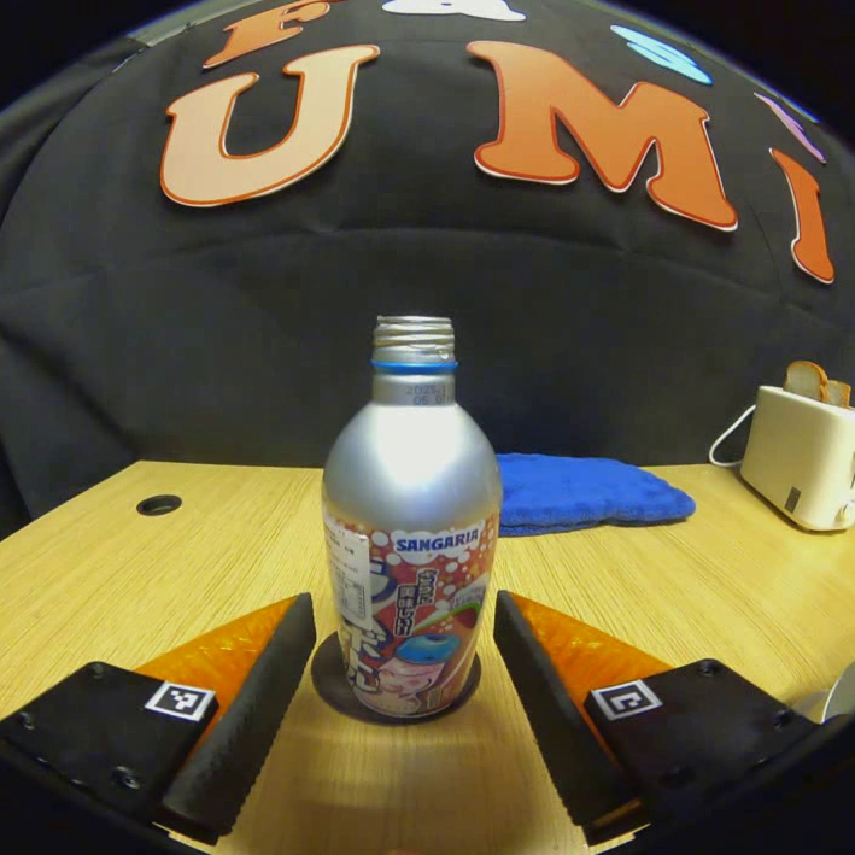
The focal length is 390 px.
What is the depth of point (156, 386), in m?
0.41
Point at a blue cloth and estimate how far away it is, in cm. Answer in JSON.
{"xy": [566, 492], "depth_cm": 32.4}
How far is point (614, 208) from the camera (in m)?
0.30
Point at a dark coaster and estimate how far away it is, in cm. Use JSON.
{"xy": [329, 679], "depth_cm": 15.1}
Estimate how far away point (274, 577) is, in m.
0.26
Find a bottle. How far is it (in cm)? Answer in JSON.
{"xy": [410, 478], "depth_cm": 10.1}
